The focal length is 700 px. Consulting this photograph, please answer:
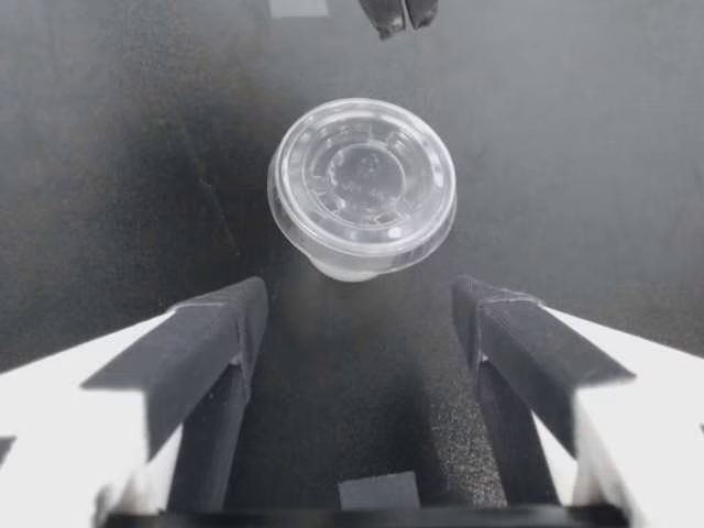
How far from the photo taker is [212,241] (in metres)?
0.184

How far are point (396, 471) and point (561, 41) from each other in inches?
5.98

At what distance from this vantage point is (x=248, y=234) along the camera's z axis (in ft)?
0.610

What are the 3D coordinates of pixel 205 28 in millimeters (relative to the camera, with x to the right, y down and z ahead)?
(-52, -71, 215)

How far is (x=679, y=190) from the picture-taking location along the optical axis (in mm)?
214

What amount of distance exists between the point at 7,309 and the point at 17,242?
0.018 meters

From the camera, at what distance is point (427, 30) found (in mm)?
227

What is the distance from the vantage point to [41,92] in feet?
0.646

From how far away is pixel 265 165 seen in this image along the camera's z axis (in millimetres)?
196

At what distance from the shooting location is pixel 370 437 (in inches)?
6.60

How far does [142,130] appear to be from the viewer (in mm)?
196

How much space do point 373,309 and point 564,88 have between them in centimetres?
10.1

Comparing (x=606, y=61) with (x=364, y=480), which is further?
(x=606, y=61)

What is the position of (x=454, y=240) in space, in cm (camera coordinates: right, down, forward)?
(2.2, -0.6, 19.4)

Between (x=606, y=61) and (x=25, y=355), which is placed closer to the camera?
(x=25, y=355)
